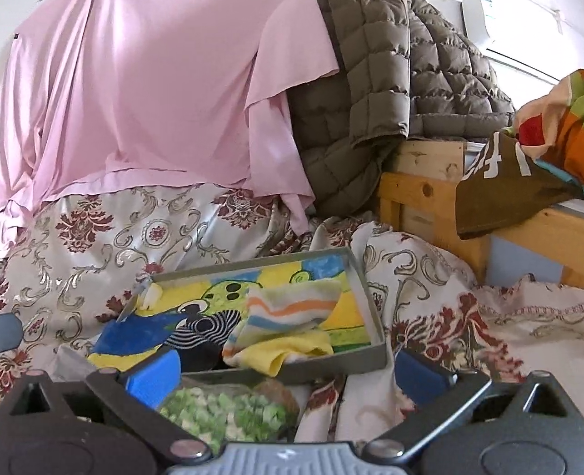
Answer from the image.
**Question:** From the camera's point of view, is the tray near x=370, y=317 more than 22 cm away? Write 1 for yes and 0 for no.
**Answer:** 1

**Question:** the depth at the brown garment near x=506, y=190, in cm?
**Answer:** 35.2 cm

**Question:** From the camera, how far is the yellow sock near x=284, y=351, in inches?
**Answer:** 12.2 in

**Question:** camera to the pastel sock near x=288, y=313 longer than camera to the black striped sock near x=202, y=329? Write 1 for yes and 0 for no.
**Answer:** 0

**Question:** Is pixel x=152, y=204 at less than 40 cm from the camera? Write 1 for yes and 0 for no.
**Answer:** 0

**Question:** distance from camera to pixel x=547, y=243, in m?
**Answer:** 0.305 m

